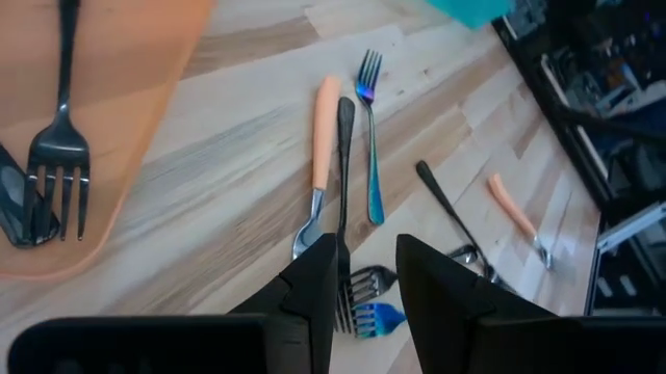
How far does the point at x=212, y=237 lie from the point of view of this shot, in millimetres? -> 212 mm
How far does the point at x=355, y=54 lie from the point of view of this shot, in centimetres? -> 35.8 cm
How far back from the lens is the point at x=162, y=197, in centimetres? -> 20.1 cm
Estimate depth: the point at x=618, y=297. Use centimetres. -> 74.2 cm
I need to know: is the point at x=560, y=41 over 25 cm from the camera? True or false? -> true
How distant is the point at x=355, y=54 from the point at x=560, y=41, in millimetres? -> 474 mm
